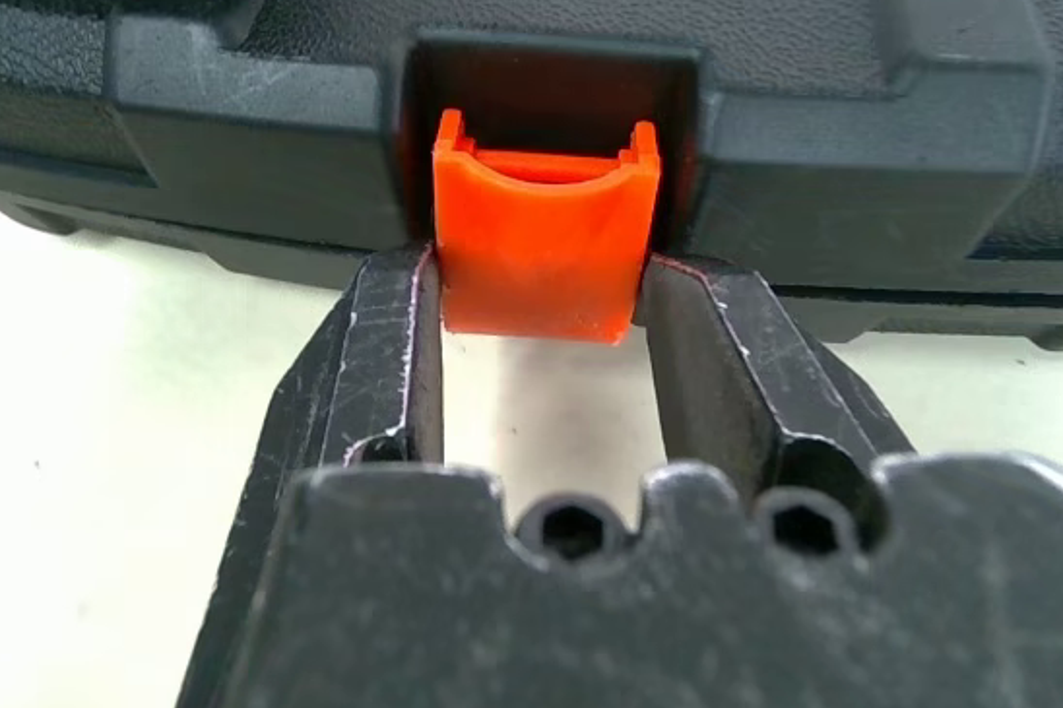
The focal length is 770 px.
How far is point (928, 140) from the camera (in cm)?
8.9
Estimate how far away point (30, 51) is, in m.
0.104
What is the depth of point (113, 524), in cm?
12.7
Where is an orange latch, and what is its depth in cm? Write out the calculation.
Location: (542, 231)
Opposite edges: (434, 219), (649, 234)
Apparent span = sqrt((649 - 434)^2 + (234 - 219)^2) = 216 px
Actual span ≈ 2.8 cm
Depth = focal length * actual span / apparent span = 770 * 2.8 / 216 = 10.0 cm
